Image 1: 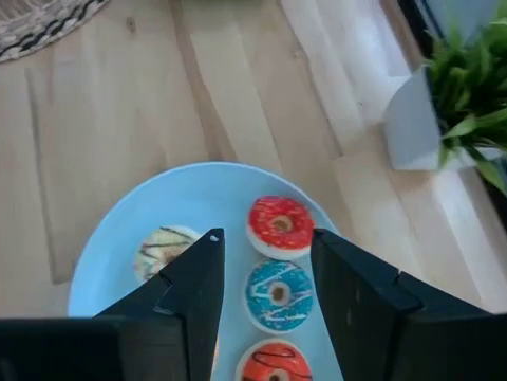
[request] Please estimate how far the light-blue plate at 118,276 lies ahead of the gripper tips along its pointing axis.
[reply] 0.09 m
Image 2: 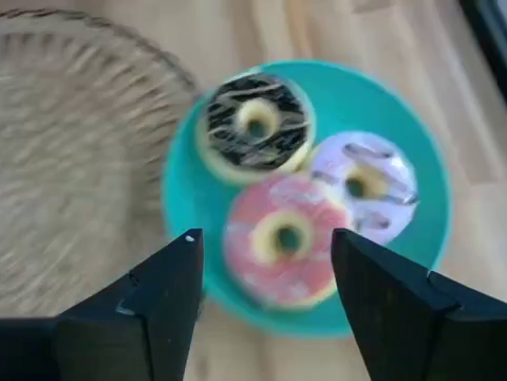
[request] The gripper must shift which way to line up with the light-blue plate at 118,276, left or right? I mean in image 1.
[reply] Left
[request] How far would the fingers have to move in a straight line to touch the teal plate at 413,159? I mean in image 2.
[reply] 0.19 m
